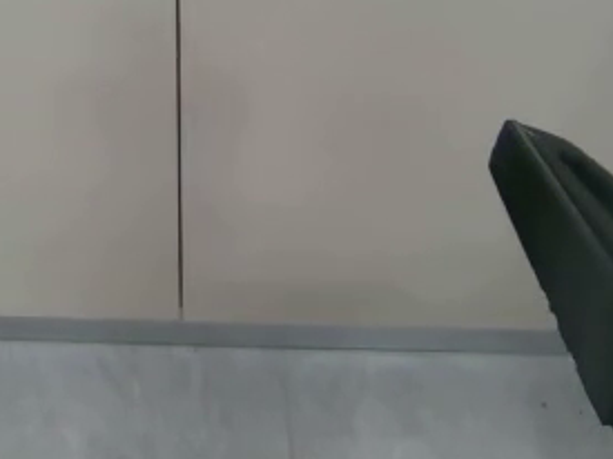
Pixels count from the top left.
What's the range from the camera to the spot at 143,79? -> About 57.7 cm.
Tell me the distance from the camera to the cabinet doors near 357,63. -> About 59.4 cm.
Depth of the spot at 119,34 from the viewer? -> About 54.5 cm.
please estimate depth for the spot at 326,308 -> About 79.9 cm.
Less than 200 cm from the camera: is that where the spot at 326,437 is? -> Yep.
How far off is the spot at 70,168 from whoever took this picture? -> About 62.9 cm.
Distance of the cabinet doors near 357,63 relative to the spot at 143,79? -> About 17.4 cm.
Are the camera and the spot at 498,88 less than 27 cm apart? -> Nope.
